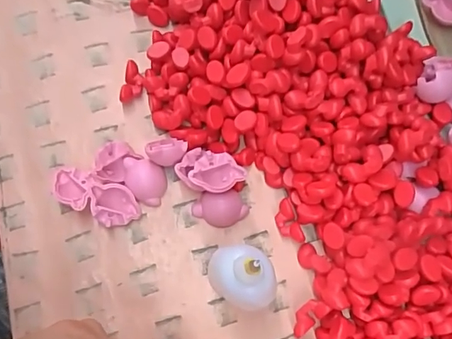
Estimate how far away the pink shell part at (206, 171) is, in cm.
30.4
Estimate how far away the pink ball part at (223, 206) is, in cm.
31.0
